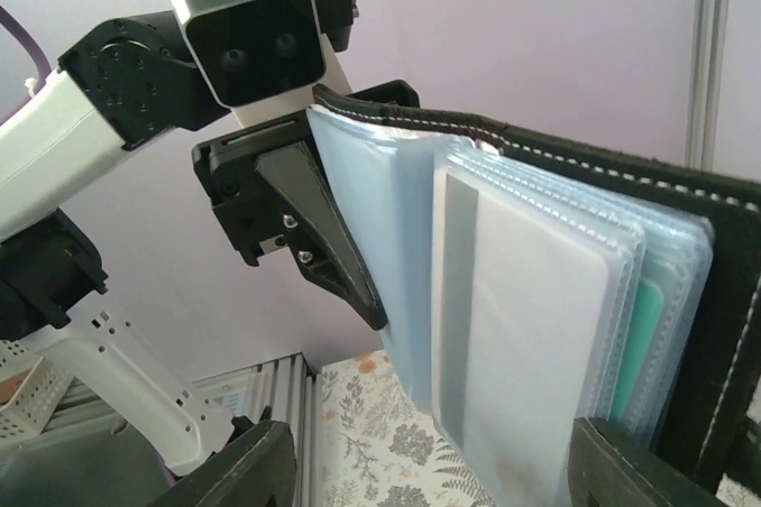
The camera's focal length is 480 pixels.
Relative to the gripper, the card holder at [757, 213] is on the right.
